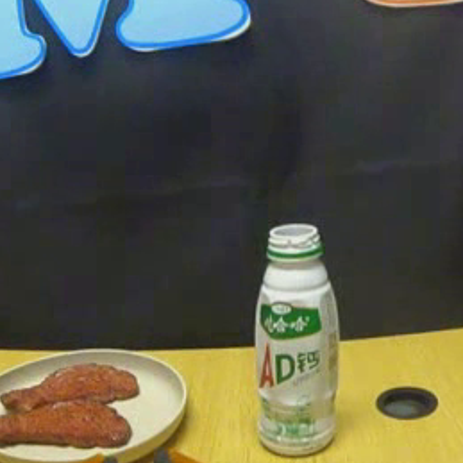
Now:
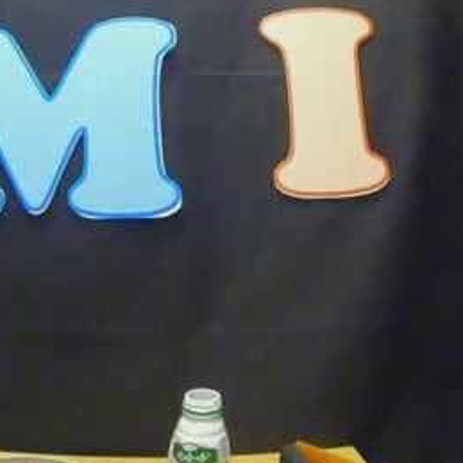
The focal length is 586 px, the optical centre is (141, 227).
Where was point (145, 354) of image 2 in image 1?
[231, 213]
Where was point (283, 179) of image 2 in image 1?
out of view
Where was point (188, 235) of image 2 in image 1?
[265, 63]
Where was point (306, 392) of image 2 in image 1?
[432, 250]
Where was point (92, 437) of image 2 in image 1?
[175, 323]
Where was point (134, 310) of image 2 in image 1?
[213, 162]
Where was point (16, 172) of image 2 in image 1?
[56, 14]
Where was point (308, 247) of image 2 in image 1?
[411, 67]
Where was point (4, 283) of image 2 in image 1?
[58, 144]
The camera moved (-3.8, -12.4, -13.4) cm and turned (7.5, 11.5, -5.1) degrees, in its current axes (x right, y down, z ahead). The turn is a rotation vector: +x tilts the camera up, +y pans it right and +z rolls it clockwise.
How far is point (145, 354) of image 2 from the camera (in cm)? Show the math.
Match in image 1: (231, 213)
Lens distortion: too large to triangulate
Depth ≈ 78.4 cm
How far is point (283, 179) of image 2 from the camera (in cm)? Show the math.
Match in image 1: out of view, so can't triangulate
Depth ≈ 76.6 cm
